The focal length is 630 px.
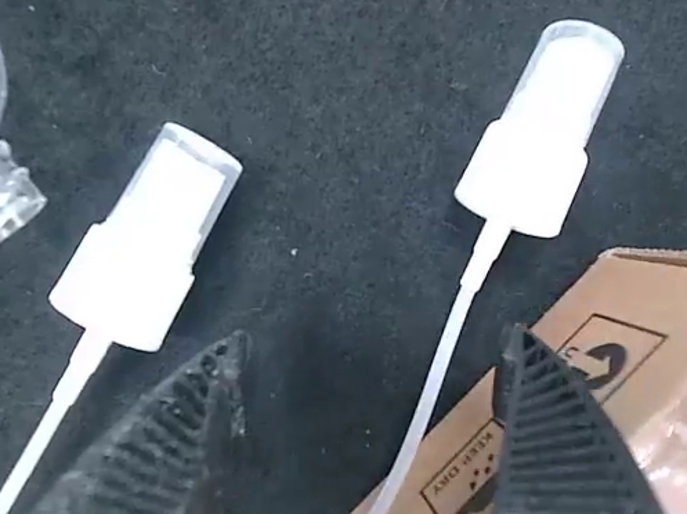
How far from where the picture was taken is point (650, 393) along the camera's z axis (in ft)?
0.371

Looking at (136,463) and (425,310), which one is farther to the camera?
(425,310)

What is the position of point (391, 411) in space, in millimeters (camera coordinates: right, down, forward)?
(11, 36, 146)

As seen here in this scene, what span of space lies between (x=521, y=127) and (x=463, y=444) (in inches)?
2.73

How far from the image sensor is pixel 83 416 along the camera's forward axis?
134 mm

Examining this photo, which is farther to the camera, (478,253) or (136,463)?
(478,253)

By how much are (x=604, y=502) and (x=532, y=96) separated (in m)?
0.084

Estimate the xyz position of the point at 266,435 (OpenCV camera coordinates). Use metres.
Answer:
(-0.018, 0.041, 0.142)

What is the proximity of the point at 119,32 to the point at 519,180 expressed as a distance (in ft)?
0.283

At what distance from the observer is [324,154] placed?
0.446 feet

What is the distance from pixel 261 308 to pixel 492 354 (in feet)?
0.183

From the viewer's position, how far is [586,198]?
0.149 metres

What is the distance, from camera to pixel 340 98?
0.135 meters

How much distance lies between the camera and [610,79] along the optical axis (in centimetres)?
14.0

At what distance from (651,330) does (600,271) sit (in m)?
0.028

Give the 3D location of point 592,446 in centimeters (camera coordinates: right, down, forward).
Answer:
(3.7, 2.8, 9.4)

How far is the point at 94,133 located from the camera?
0.417 feet

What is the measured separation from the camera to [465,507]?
0.125 metres

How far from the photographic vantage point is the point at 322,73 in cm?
13.4

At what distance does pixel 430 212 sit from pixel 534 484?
0.224 feet
